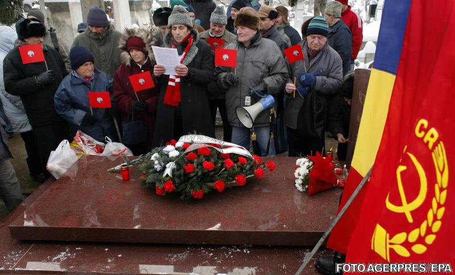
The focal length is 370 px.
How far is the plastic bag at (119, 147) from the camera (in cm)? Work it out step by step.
Edges: (104, 148), (133, 155)
True span ≈ 34.3 cm
Apparent span = √((133 − 104)² + (155 − 148)²) = 30 px
Depth = focal length × true span ÷ apparent span = 370 × 34.3 ÷ 30 = 423.0 cm
